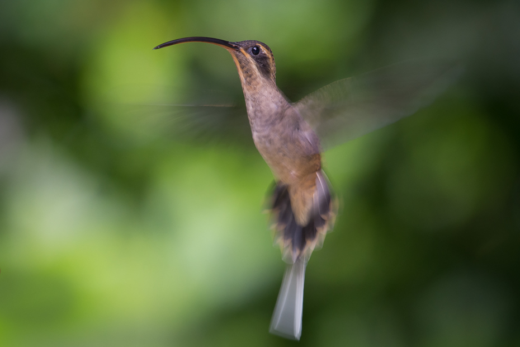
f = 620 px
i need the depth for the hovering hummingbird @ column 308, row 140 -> Somewhere near 27.2cm.
